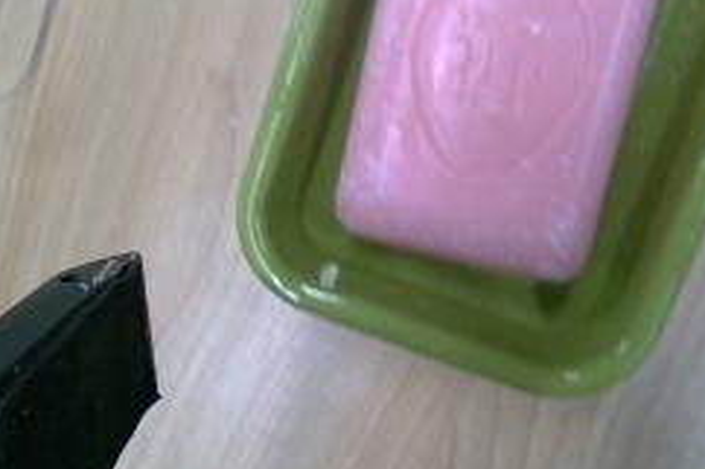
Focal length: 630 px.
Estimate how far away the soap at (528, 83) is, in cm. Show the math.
True span ~ 5.0 cm
Opposite edges: (368, 49), (627, 105)
Span in pixels = sqrt((627 - 368)**2 + (105 - 49)**2) = 265 px
Distance from the camera = focal length * true span / span in pixels = 630 * 5.0 / 265 = 11.9 cm
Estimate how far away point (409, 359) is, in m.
0.171
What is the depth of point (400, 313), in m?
0.134
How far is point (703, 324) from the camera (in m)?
0.160
